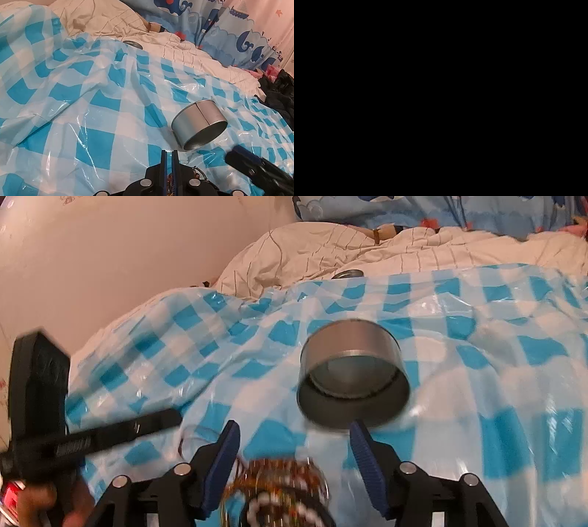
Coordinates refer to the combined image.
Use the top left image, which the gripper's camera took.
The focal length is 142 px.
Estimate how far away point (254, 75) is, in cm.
108.9
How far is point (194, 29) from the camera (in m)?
0.893
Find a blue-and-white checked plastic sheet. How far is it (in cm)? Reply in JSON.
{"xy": [87, 112], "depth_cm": 20.3}
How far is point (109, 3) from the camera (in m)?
0.622
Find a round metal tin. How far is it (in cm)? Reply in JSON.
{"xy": [199, 127], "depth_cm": 21.8}
